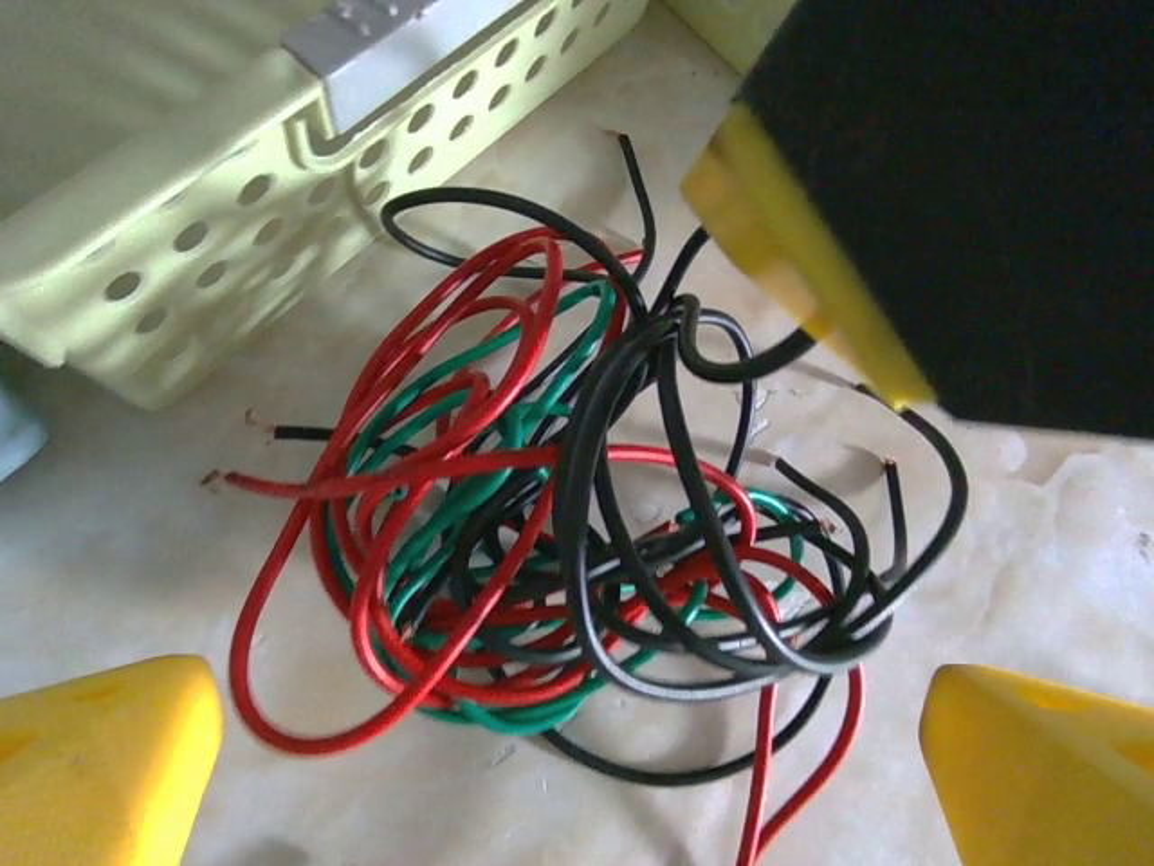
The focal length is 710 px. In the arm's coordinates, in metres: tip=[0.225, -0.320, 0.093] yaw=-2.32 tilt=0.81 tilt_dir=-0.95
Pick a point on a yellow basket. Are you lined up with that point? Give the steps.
Yellow basket: pixel (183, 184)
Spot straight below the gripper: (514, 693)
Gap right in the picture ~ -0.059 m
Gap up in the picture ~ 0.069 m
Picture right, in the arm's axes = (cos(yaw), sin(yaw)) = (cos(-2.32), sin(-2.32)) = (-0.681, -0.732)
Picture up, in the arm's axes = (-sin(yaw), cos(yaw)) = (0.732, -0.681)
Move = gap right * picture right + gap up * picture up = -0.059 * (-0.681, -0.732) + 0.069 * (0.732, -0.681) = (0.091, -0.004) m
Goal = tip + move = (0.225, -0.320) + (0.091, -0.004) = (0.316, -0.324) m
Distance to move = sqrt(0.091**2 + (-0.004)**2) = 0.091 m
Lined up (within 0.02 m)? 0.091 >= 0.02, so no
